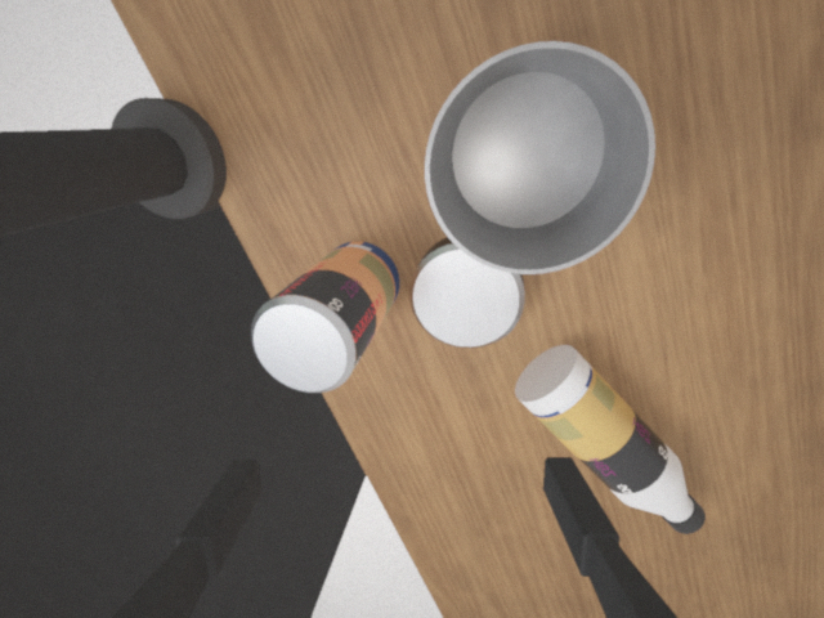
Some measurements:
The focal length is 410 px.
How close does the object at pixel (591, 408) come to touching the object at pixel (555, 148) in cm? 9.1
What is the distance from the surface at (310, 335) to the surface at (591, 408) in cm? 20.4
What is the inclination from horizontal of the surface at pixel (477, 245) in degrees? 89
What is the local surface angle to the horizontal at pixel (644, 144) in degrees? 88
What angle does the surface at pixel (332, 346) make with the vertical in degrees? 90
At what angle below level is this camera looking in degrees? 63
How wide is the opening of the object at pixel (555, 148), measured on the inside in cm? 10.4
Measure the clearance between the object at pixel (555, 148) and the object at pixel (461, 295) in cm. 0.8
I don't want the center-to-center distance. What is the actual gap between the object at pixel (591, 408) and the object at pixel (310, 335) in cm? 12.0
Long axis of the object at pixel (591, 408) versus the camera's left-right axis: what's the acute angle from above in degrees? 44
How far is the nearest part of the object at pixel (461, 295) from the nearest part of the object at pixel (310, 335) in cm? 1.3
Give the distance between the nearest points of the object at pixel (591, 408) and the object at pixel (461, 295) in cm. 4.4
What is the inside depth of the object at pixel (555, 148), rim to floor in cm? 8.6
